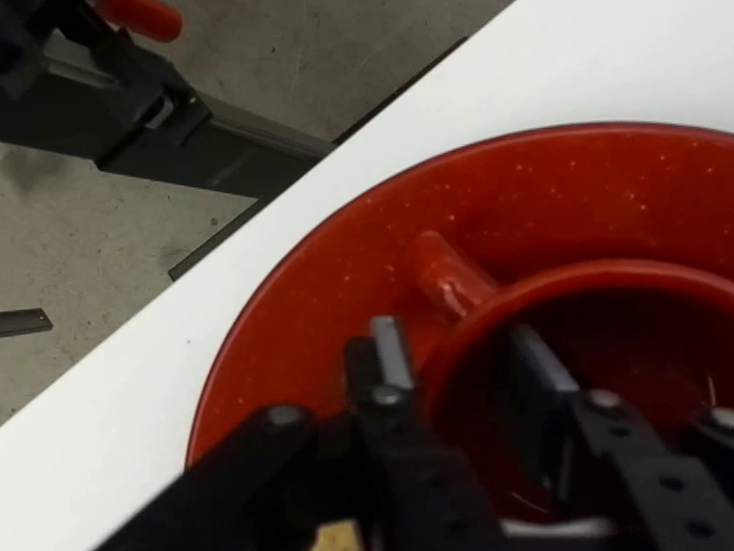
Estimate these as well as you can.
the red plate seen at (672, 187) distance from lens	20.3 cm
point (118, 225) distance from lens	129.8 cm
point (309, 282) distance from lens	22.3 cm
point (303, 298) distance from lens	22.4 cm
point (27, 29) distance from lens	22.8 cm
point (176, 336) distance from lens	27.5 cm
